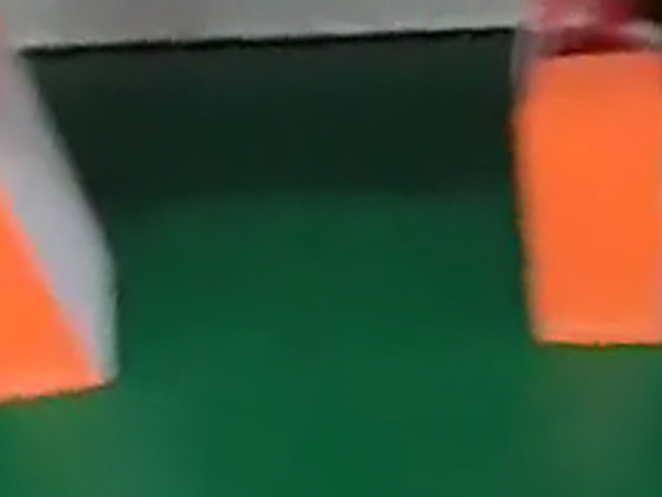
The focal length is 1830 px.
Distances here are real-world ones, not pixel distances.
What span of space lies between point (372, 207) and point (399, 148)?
0.032 metres

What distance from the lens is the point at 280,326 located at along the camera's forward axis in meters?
0.934

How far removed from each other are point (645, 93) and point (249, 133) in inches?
13.50

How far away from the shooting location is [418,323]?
915 mm

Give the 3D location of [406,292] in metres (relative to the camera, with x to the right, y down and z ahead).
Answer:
(0.037, 0.022, 0.913)

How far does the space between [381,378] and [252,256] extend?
0.292ft

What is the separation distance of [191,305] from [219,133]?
0.311ft

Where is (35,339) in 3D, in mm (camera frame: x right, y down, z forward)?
(-118, 37, 755)

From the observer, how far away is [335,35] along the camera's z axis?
893 mm

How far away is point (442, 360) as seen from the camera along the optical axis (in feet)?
3.000

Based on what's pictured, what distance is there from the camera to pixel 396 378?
925 mm

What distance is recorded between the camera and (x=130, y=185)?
920mm

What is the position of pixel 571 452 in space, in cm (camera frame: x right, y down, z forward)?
(11.6, 9.9, 88.3)

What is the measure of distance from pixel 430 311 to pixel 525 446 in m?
0.082

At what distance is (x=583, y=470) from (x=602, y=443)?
17mm

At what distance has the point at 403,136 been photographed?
2.951 feet

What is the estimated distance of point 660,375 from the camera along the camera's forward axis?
2.833ft

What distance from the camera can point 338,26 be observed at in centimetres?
89.1
